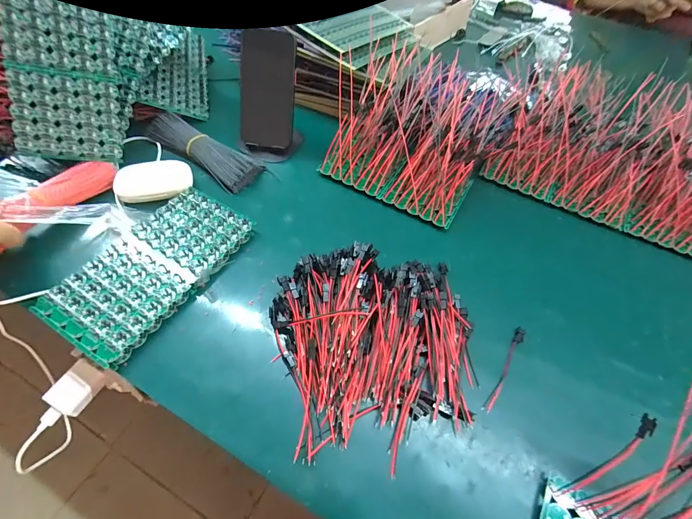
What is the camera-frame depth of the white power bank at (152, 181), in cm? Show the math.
Opposite edges: (112, 187), (193, 175)
Physical span across the line of sight ≈ 10.7 cm
Span in the image = √((193 - 112)² + (187 - 175)²) = 82 px
Focal length ≈ 350 px
Distance = focal length × physical span / span in the image = 350 × 10.7 / 82 = 45.7 cm
